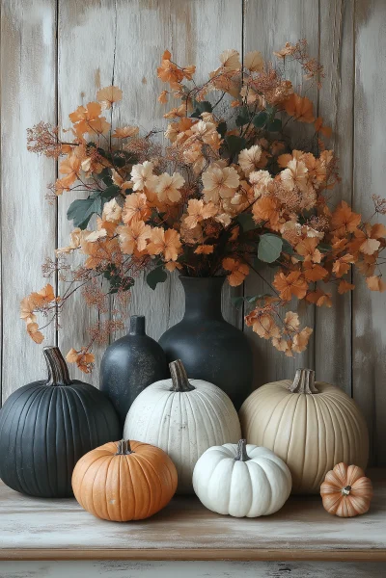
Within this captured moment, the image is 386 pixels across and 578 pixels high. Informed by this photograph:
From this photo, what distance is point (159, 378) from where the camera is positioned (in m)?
1.41

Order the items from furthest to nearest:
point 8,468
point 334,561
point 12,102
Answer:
point 12,102 > point 8,468 > point 334,561

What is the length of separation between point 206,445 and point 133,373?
22cm

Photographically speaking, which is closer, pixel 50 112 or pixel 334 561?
pixel 334 561

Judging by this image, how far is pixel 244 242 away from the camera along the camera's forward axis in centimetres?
147

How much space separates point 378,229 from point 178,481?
0.67 m

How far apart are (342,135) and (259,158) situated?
251 millimetres

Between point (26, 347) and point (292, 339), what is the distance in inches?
24.1

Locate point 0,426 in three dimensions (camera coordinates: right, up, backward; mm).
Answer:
(-371, -265, -1320)

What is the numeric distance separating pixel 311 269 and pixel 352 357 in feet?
0.89

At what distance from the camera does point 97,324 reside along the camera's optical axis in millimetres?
1565

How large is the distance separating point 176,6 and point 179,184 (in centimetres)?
48

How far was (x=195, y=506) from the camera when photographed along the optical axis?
129cm

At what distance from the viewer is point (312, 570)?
1142 mm

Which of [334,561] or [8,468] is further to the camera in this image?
[8,468]

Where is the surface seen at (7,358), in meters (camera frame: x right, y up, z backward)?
(-0.43, -0.16, -1.58)

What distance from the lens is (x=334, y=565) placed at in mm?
1144

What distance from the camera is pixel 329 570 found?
3.75 feet

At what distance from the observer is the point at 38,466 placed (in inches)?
50.3

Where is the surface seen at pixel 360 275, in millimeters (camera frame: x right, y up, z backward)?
(384, 30, -1568)

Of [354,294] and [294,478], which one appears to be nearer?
[294,478]

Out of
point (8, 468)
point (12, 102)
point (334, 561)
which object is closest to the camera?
point (334, 561)

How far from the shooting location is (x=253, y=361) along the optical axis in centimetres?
151
